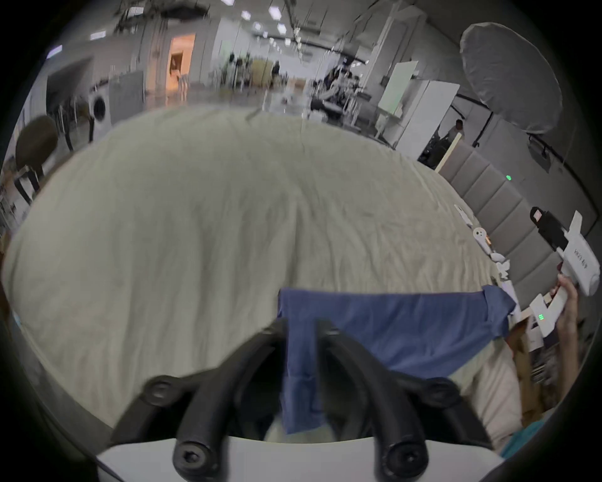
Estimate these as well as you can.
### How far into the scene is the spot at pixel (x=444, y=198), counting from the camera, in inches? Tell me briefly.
In this image, the depth of the spot at pixel (x=444, y=198) is roughly 26.2 inches.

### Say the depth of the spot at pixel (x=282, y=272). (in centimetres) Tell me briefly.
The spot at pixel (x=282, y=272) appears at a camera distance of 20.8 centimetres.

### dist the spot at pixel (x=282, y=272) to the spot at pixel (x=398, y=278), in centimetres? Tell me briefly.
distance from the spot at pixel (x=282, y=272) to the spot at pixel (x=398, y=278) is roughly 18.6 centimetres

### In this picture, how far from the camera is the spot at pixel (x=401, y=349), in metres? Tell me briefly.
Relative to the camera, the spot at pixel (x=401, y=349) sits at a depth of 0.174 metres.

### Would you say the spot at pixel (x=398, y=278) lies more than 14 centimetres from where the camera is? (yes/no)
Yes.

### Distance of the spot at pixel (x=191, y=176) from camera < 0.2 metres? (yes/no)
No.

